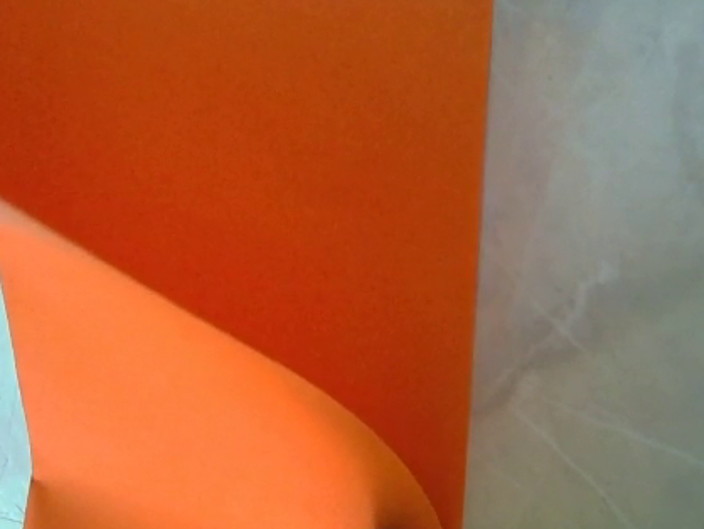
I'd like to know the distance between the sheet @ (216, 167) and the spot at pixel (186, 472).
approx. 52 mm
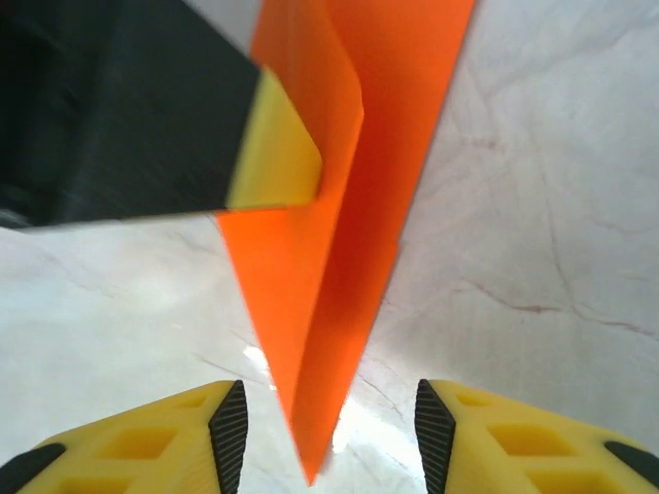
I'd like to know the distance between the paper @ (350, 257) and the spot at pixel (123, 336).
approx. 132 mm
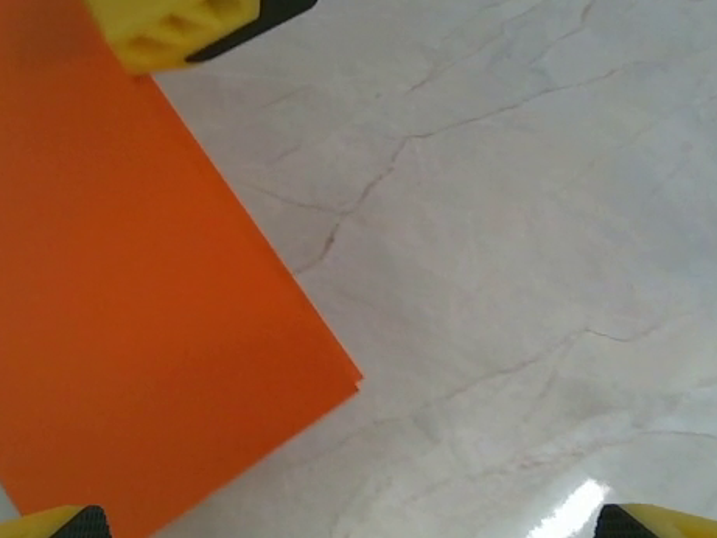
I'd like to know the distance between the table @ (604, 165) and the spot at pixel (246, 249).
approx. 131 mm
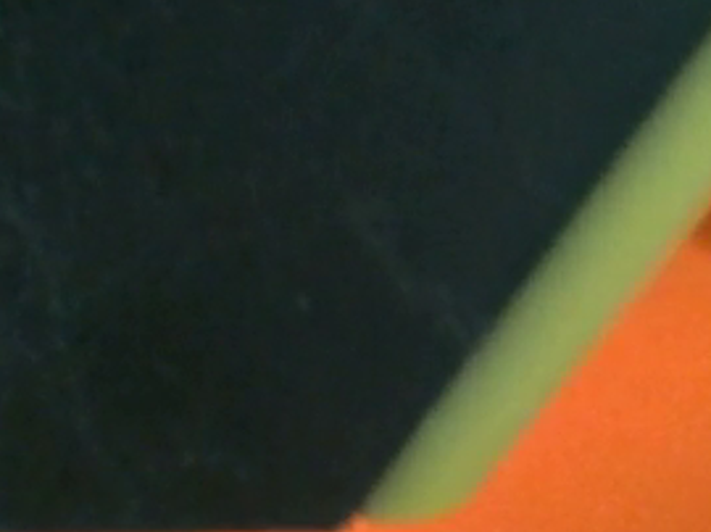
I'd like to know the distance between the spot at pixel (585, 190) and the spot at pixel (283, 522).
approx. 15 mm
